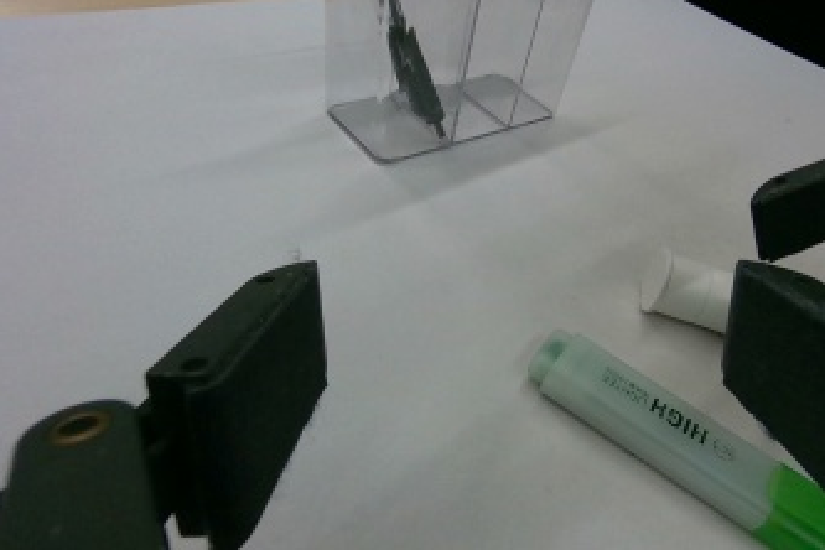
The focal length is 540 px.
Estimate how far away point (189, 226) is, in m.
0.208
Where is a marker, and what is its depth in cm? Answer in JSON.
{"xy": [744, 481], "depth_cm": 15.8}
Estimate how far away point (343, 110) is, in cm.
27.0
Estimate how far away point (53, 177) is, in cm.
21.2
